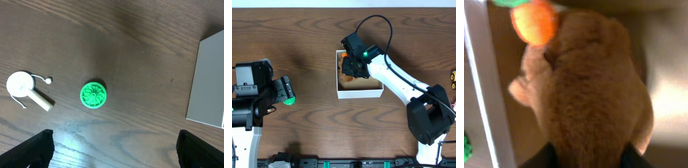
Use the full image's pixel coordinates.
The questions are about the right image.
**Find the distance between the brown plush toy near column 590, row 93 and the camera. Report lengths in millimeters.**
69

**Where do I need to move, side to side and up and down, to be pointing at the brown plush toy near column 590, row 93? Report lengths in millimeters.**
right 1 / up 38

